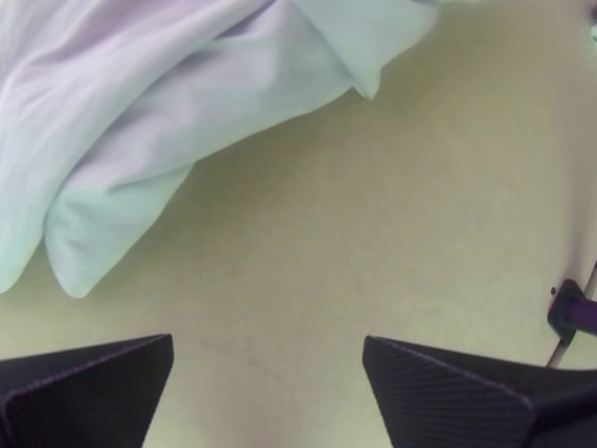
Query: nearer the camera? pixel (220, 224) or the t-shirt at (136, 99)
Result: Closer: the t-shirt at (136, 99)
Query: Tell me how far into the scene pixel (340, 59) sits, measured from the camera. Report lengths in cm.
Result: Estimated at 18.4 centimetres.
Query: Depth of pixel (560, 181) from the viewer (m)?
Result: That's 0.253 metres.
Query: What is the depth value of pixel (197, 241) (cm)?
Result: Pixel (197, 241) sits about 20.9 centimetres away.
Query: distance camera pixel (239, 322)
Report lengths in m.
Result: Somewhere near 0.212 metres.
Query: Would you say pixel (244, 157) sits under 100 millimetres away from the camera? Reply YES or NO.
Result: NO
